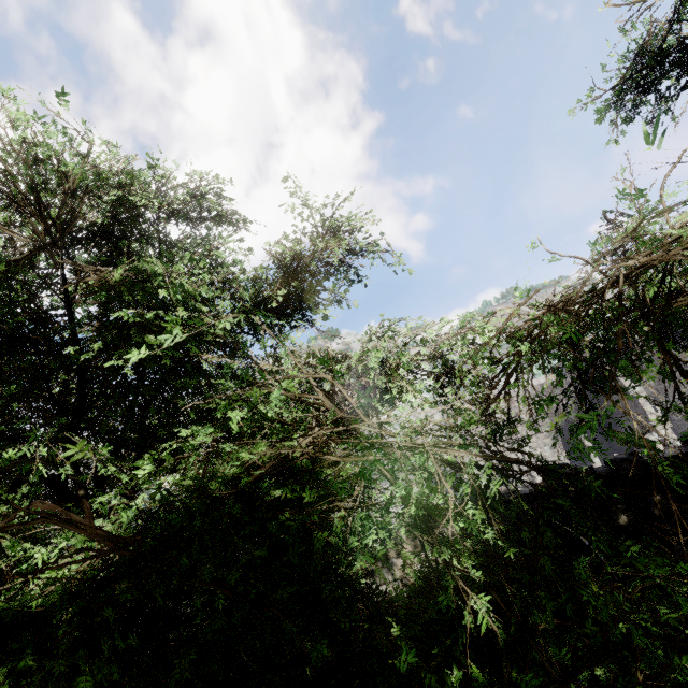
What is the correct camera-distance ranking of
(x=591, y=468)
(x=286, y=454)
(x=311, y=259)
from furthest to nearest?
(x=591, y=468) > (x=311, y=259) > (x=286, y=454)

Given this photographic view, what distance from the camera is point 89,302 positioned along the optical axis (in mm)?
3637

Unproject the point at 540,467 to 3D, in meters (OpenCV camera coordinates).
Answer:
(1.11, 0.69, 1.94)

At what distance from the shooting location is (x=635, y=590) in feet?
6.95

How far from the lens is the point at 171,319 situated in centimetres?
230

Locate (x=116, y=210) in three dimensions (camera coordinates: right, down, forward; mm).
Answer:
(-2982, -1755, 4512)

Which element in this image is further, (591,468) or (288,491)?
(591,468)

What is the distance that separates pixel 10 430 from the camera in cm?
438

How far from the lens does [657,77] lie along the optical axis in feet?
13.0

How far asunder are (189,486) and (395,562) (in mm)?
6939

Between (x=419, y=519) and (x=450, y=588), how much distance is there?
0.36 metres

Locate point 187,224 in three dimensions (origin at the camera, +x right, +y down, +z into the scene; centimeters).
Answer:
(-286, -219, 629)

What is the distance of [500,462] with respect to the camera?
2.13 metres

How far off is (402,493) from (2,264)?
3.68m

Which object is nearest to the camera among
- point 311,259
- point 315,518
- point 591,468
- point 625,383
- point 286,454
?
point 286,454

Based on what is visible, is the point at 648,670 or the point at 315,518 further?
the point at 648,670

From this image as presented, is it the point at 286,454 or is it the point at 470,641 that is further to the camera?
the point at 470,641

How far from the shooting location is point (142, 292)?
141 inches

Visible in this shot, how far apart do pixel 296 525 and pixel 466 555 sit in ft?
3.35

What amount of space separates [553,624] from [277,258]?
4.57m

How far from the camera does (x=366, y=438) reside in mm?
2643

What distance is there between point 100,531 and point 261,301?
4.43 meters

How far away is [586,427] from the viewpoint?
3.98ft
